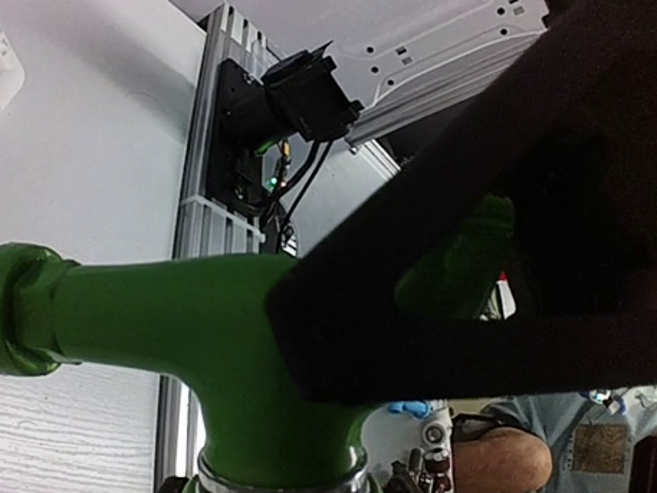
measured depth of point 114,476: 0.289 meters
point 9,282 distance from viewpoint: 0.077 meters
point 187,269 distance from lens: 0.075 meters
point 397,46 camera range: 0.393 meters
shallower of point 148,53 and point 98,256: point 98,256
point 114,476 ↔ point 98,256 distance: 0.163 meters
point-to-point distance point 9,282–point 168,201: 0.359 meters
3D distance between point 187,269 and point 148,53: 0.461 meters
